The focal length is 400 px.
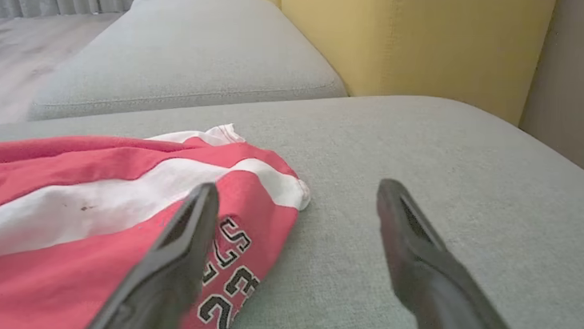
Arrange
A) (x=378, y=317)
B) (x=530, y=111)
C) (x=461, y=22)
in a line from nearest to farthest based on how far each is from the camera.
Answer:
(x=378, y=317) < (x=461, y=22) < (x=530, y=111)

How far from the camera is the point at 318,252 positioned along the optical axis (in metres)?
0.263

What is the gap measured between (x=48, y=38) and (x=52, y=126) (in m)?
2.578

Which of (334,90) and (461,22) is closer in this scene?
(461,22)

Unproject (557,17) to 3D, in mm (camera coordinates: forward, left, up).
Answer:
(673, -460, 256)

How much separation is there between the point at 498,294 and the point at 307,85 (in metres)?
0.520

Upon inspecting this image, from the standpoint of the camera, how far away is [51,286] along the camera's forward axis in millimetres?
189

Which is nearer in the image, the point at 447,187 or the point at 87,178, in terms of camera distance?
the point at 87,178

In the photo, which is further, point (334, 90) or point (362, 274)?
point (334, 90)

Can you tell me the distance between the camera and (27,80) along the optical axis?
179.9 cm

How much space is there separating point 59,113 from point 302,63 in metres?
0.430

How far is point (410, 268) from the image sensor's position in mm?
80

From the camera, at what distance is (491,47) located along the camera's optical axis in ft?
2.127

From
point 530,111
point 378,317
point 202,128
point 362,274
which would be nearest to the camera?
point 378,317

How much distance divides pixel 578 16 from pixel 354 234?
0.626m

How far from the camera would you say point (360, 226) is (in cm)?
28.4

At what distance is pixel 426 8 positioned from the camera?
1.984 feet

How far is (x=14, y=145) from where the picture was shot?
28.0 centimetres

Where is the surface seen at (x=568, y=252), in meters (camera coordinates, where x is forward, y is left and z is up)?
(0.270, -0.191, -0.061)

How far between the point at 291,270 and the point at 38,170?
17.5cm

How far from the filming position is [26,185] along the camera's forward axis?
0.236 m

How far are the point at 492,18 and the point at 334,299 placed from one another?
22.79 inches

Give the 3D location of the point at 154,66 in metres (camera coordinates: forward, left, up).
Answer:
(0.711, 0.249, 0.178)
